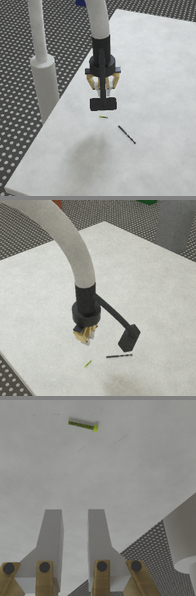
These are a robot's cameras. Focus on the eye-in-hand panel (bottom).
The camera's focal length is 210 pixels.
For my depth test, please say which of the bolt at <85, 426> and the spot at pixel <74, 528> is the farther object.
spot at pixel <74, 528>
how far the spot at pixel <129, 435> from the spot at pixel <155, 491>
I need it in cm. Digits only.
9.0
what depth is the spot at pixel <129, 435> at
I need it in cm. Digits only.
19.5
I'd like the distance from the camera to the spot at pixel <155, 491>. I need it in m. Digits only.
0.258
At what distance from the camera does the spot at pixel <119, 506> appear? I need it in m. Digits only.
0.282
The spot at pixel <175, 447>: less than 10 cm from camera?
no
